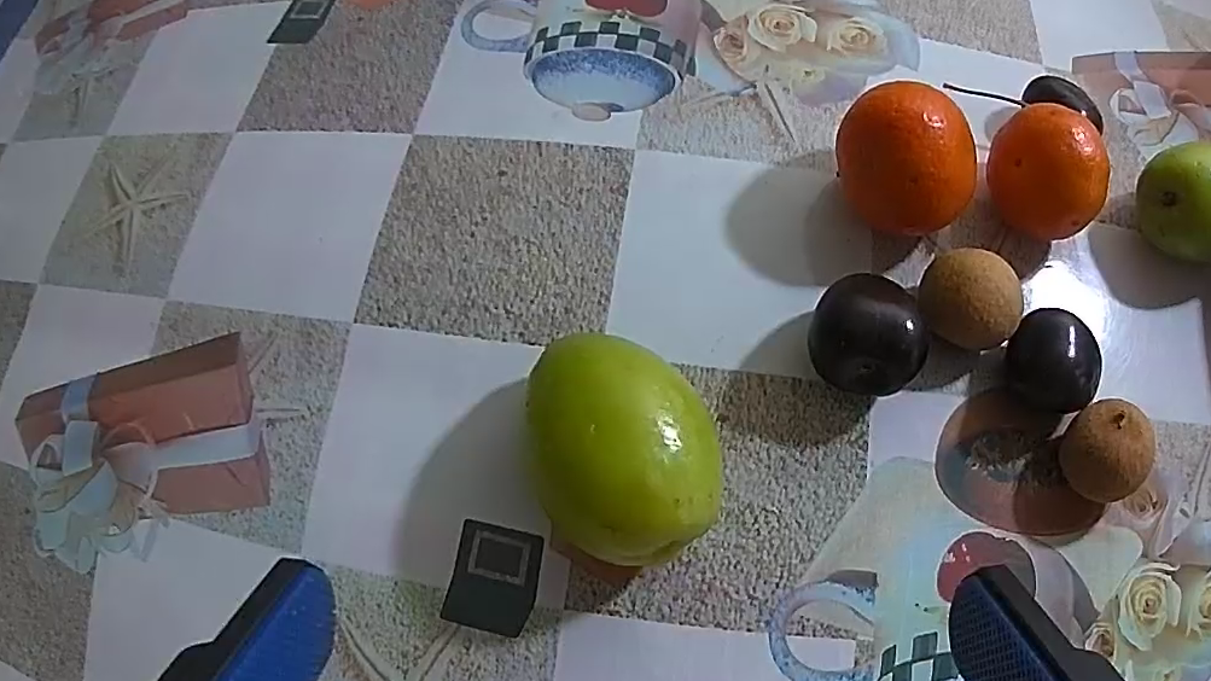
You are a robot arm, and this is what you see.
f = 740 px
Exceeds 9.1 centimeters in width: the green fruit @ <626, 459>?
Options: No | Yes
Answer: No
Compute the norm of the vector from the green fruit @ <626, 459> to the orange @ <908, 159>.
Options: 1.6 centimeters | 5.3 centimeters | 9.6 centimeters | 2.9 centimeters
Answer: 9.6 centimeters
